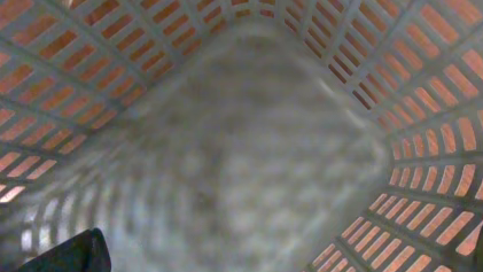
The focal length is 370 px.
The gripper should point straight at the grey plastic lattice basket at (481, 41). How far must it move in each in-plane direction in cm?

9.6 centimeters right; 2.3 centimeters up.

fingertips to the grey plastic lattice basket, forward component along the gripper's pointing direction only in cm?

11.7 centimeters.

